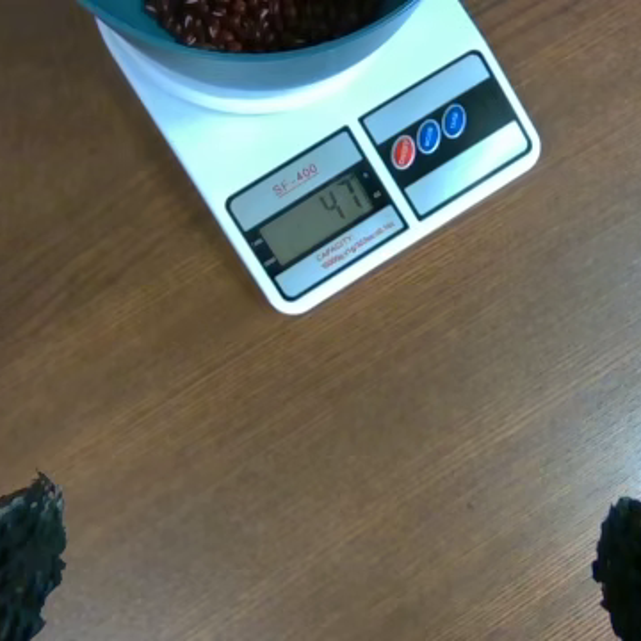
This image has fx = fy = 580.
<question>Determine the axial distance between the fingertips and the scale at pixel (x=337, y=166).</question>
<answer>0.203 meters</answer>
